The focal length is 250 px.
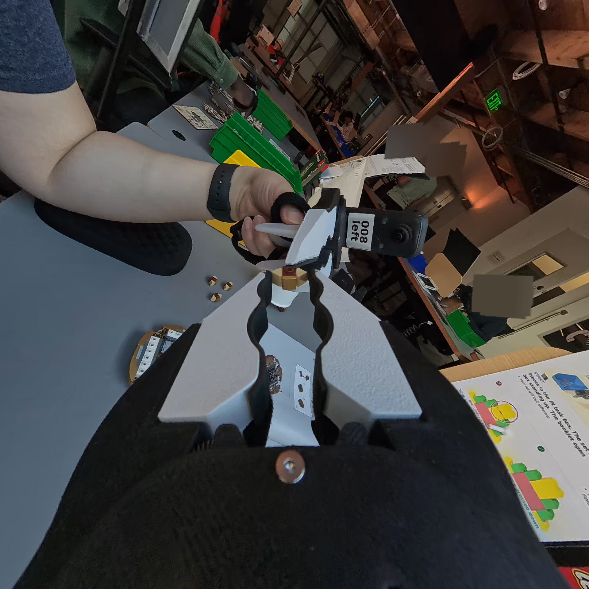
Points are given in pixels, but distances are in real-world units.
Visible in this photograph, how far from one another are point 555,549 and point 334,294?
27.2 centimetres

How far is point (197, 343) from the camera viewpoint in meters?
0.085

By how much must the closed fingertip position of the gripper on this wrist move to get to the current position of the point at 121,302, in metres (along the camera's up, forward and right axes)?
(-0.023, 0.155, -0.214)

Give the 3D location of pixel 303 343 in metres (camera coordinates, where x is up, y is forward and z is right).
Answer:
(-0.099, 0.505, 0.018)

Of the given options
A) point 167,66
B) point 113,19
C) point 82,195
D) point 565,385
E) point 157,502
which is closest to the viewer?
point 157,502

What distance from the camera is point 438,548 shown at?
4.0 cm

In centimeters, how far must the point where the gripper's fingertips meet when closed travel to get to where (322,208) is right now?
6.4

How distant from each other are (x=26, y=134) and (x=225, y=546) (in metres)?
0.371

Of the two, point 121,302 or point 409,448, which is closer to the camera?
point 409,448

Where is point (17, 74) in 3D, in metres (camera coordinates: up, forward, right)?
(0.185, 0.208, -0.233)

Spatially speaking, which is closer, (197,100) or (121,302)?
(121,302)

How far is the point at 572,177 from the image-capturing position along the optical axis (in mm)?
3783

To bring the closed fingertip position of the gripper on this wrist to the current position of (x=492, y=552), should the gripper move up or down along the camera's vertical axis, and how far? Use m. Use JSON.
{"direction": "down", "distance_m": 0.055}

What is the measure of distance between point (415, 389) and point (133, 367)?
28.3 cm

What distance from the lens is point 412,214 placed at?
0.239 metres

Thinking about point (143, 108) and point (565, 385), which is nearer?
point (565, 385)

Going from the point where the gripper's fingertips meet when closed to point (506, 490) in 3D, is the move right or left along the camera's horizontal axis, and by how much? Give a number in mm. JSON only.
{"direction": "right", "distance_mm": 44}

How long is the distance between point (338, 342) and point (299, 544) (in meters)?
0.053

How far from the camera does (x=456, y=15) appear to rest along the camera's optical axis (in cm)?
359.9

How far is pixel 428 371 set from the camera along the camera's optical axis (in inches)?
2.95

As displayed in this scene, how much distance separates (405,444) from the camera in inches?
2.26

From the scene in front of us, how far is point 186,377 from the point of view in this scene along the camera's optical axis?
0.241ft

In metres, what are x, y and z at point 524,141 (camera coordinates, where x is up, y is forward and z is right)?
(2.989, 4.820, 4.484)

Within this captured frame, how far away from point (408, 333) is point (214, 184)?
6.123 feet

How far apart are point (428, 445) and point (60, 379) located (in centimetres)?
30.7

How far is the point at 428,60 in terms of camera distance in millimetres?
3956

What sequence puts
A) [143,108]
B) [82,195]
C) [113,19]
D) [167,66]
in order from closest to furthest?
[82,195] → [167,66] → [113,19] → [143,108]
